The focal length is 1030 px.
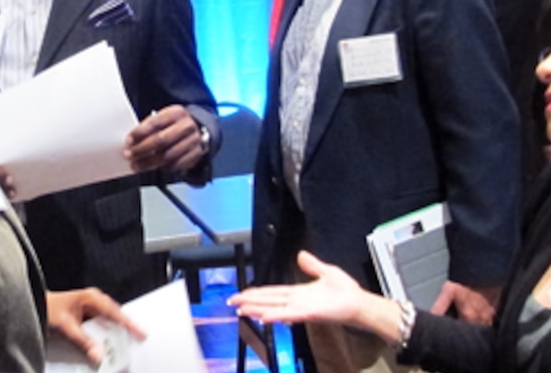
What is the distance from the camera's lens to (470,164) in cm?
239

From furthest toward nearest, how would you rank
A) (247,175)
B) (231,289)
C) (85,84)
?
(231,289)
(247,175)
(85,84)

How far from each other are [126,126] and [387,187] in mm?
970

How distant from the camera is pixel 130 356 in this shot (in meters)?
1.40

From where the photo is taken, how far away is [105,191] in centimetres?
187

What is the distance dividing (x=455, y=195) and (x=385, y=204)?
16 cm

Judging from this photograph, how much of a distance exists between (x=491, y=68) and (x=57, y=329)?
1.36m

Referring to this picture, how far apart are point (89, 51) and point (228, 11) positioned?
4385 millimetres

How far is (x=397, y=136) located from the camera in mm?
2436

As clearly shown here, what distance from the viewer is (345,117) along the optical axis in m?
2.42

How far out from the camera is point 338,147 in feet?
7.95

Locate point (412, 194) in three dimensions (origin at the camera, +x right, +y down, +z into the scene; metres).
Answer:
(0.32, 0.02, 2.45)

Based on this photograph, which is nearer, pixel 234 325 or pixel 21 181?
pixel 21 181

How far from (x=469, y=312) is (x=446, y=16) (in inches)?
27.4

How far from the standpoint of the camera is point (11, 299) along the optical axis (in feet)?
3.37

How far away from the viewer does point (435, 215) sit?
8.07ft

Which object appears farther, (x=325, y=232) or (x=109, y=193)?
(x=325, y=232)

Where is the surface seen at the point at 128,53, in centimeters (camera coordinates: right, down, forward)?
(-27, -24, 186)

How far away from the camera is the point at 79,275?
1837 millimetres

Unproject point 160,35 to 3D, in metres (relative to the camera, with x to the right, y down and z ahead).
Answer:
(-0.21, -0.28, 1.89)

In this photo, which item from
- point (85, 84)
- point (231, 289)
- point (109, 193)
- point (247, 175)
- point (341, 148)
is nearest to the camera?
point (85, 84)

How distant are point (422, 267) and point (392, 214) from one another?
14 cm
